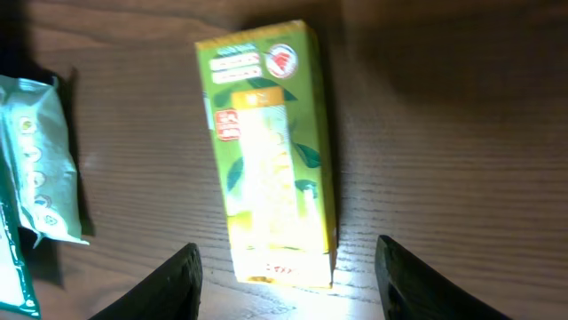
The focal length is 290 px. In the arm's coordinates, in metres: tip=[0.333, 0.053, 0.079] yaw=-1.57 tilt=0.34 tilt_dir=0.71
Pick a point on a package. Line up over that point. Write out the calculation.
Package: at (261, 76)
Spot straight below the gripper: (305, 211)
Offset right in the picture ≈ -0.021 m
Offset up in the picture ≈ 0.065 m
Picture right, in the arm's axes = (cos(yaw), sin(yaw)) = (cos(-1.57), sin(-1.57)) = (0.001, -1.000)
Picture up, in the arm's axes = (-sin(yaw), cos(yaw)) = (1.000, 0.001)
Move = offset right · picture right + offset up · picture up = -0.021 · (0.001, -1.000) + 0.065 · (1.000, 0.001) = (0.065, 0.021) m
New position = tip + move = (0.333, 0.053) + (0.065, 0.021) = (0.398, 0.074) m
Distance to move = √(0.065² + 0.021²) = 0.068 m
Lined up before moving (within 0.02 m)? 0.068 ≥ 0.02, so no
